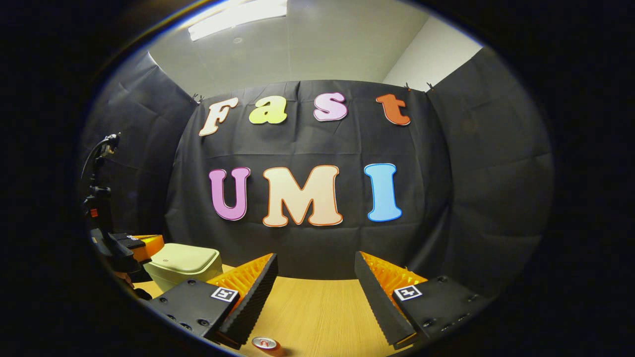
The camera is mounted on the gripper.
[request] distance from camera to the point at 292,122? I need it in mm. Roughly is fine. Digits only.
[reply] 823
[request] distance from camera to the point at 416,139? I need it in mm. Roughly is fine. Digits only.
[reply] 784
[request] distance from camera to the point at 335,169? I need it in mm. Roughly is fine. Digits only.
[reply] 775
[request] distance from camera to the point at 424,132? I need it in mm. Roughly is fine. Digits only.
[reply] 788
